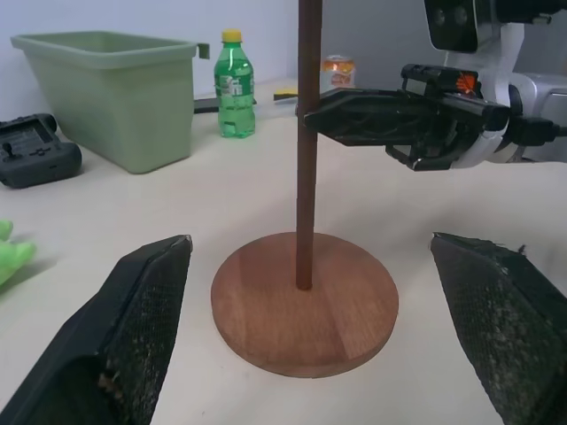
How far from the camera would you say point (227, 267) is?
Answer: 11.2 in
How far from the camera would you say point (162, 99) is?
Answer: 17.0 in
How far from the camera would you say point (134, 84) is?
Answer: 15.6 in
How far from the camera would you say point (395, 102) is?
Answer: 7.6 in
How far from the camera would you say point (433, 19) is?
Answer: 8.3 in
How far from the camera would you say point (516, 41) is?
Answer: 7.5 in
